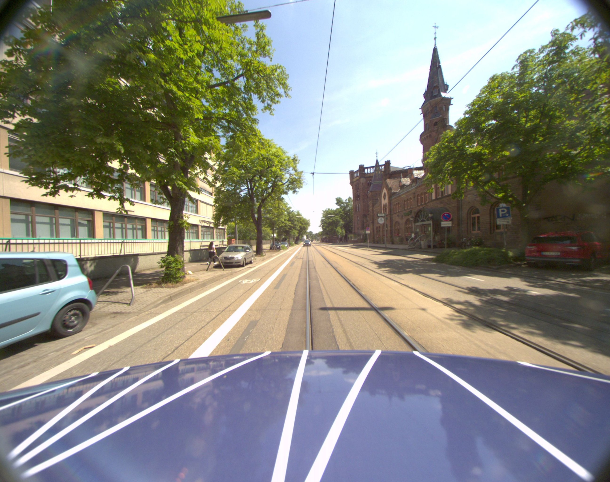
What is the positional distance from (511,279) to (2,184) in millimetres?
26940

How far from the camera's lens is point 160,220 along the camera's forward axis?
2650 centimetres

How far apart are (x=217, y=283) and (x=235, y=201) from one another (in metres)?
12.2

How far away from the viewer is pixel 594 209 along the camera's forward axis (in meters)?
13.3

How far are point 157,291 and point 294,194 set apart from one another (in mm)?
19366

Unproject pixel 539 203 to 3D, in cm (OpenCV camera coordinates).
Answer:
(1578, -266, 1449)

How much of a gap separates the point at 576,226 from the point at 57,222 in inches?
1398

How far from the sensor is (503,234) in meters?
16.5

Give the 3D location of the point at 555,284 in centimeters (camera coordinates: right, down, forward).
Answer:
(849, 140, 731)

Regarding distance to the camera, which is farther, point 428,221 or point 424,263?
point 428,221

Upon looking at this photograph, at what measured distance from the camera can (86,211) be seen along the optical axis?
1775cm

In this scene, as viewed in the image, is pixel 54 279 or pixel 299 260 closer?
pixel 54 279

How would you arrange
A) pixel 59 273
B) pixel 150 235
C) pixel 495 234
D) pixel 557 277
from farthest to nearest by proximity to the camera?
pixel 150 235 > pixel 495 234 > pixel 557 277 > pixel 59 273

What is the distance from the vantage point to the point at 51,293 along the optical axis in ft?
12.0

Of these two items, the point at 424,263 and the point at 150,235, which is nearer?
the point at 424,263

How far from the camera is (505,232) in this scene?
53.9 ft

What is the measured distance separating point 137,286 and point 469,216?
2498cm

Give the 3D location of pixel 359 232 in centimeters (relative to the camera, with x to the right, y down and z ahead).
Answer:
(1574, -317, 6384)

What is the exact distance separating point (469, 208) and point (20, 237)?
112ft

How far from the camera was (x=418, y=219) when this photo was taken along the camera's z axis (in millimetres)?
24714

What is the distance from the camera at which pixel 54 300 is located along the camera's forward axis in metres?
3.68

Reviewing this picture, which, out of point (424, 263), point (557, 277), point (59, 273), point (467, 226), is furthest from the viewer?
point (467, 226)

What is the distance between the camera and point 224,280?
1021 centimetres
